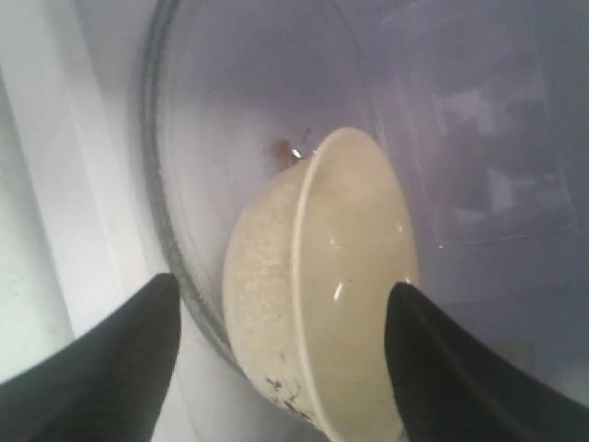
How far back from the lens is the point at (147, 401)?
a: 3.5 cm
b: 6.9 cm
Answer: b
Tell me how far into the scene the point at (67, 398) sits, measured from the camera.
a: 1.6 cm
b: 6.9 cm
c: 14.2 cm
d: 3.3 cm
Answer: b
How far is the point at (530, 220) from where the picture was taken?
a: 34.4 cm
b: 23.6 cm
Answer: a
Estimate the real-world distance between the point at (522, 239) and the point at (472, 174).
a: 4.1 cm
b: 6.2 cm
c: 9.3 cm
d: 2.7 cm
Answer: b
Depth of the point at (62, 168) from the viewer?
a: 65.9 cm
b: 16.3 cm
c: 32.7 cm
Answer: b
